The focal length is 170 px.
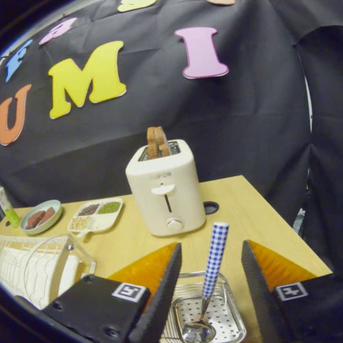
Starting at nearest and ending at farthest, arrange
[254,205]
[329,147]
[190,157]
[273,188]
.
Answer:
[190,157] < [254,205] < [329,147] < [273,188]

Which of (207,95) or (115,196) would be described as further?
(115,196)

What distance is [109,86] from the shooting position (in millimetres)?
533

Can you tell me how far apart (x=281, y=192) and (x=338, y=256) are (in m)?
0.489

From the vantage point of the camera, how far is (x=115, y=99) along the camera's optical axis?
1.803ft

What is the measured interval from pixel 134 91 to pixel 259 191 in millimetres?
674

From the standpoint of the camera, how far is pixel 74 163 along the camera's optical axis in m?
0.623

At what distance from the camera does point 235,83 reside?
521mm

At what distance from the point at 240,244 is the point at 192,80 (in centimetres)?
58.0

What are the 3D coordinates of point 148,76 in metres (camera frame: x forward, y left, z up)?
(0.522, 0.102, 0.378)

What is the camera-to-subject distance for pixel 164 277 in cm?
9.0

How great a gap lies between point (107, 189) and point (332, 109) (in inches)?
36.89

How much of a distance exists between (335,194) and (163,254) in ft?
2.388

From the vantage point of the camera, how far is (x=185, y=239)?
323mm

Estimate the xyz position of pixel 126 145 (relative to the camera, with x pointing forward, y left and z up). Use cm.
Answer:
(60.3, 16.6, 10.7)

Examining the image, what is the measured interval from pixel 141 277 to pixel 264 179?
2.257 ft

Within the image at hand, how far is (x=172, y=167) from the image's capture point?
28.0 centimetres

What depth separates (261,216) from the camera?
0.331 metres

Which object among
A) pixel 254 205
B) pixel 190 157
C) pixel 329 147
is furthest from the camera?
pixel 329 147

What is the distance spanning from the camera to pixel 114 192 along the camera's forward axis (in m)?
0.666

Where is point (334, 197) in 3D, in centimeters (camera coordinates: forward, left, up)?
(45.5, -64.5, -11.9)

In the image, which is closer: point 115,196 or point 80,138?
point 80,138

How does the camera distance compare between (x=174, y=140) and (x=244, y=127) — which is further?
(x=244, y=127)
